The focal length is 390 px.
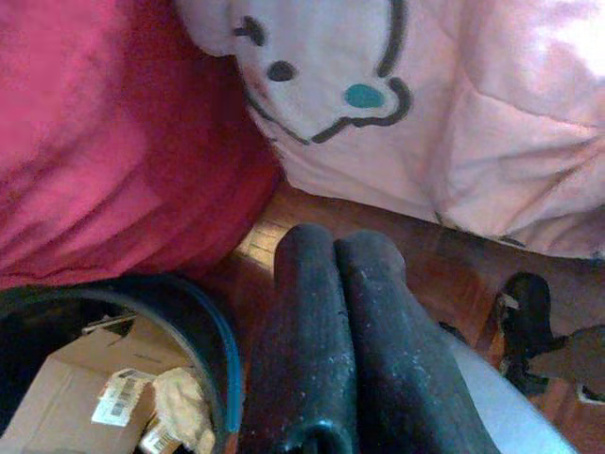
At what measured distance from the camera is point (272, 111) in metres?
0.32

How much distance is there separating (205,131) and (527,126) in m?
0.27

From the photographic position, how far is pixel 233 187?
1.525 feet

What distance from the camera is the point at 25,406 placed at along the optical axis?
43.4 cm

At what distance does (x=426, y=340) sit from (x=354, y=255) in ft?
0.08

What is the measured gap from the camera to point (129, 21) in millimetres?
229

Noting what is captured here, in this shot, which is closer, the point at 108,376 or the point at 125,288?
the point at 125,288

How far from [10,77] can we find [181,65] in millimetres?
138

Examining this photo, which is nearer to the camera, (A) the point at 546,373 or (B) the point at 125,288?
(B) the point at 125,288

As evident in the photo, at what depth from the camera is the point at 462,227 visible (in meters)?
0.32

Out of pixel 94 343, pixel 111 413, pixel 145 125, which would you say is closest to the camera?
pixel 145 125

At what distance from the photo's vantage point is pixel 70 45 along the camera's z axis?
0.20 meters

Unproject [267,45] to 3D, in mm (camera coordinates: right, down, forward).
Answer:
(-26, -126, 262)

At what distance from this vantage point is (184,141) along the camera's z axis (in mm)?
342

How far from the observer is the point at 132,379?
50.5cm

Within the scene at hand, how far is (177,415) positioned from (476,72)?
18.58 inches

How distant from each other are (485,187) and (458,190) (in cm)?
1.8

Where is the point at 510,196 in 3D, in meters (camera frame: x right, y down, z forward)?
(0.152, -0.023, 0.279)

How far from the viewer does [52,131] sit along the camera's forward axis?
209mm

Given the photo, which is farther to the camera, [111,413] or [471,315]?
[471,315]

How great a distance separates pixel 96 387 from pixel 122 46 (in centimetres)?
43.6

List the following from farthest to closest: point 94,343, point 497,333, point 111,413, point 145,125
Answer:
point 497,333
point 111,413
point 94,343
point 145,125

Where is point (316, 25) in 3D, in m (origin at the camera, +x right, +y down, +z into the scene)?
(0.007, -0.127, 0.237)
